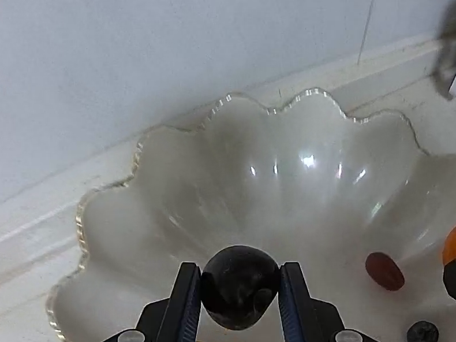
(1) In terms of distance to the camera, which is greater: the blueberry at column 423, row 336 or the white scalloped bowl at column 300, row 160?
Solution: the white scalloped bowl
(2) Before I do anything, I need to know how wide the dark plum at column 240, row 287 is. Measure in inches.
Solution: 1.0 in
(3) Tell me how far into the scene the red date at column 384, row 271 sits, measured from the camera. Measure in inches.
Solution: 8.9 in
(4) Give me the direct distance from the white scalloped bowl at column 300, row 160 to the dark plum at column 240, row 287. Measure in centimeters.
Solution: 16.7 cm
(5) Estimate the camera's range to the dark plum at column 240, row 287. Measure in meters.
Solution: 0.113 m
